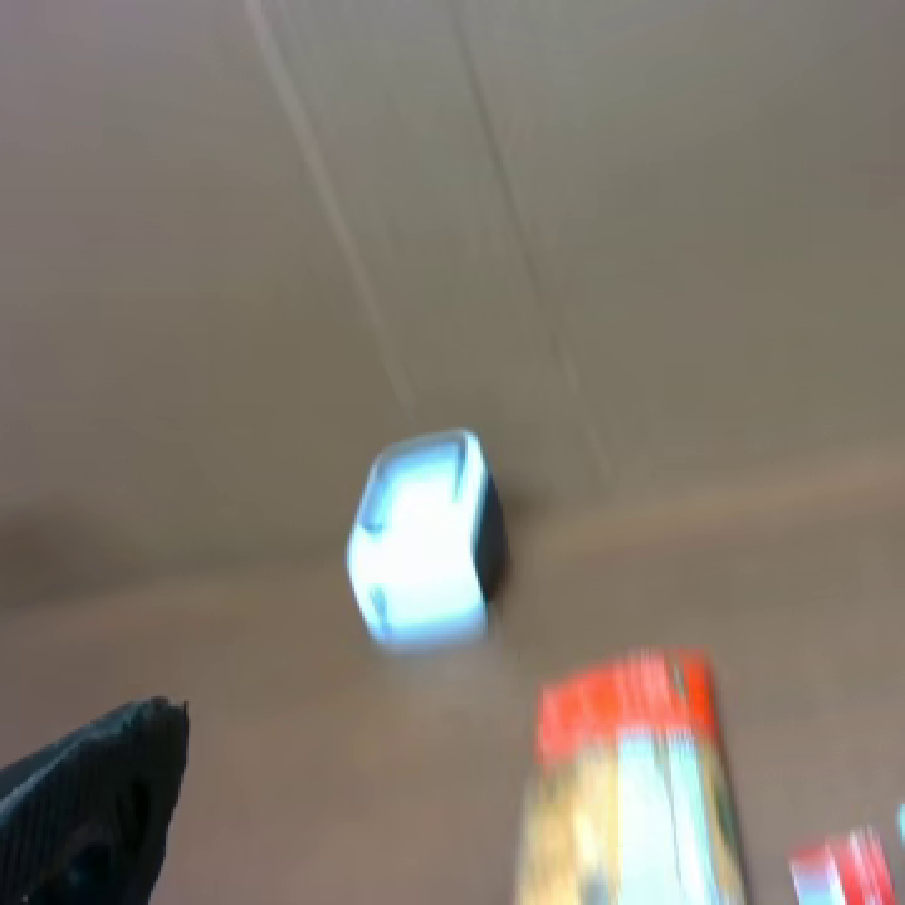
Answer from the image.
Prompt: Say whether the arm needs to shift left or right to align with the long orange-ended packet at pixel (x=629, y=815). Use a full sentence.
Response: In this image, the long orange-ended packet at pixel (x=629, y=815) sits on the gripper's right.

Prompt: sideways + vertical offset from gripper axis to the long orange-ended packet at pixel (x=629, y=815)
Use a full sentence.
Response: The in-plane displacement from the gripper axis to the long orange-ended packet at pixel (x=629, y=815) amounts to 1.9 centimeters right and 18.2 centimeters down.

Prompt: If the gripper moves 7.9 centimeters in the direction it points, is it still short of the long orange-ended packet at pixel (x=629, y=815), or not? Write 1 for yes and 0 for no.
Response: 1

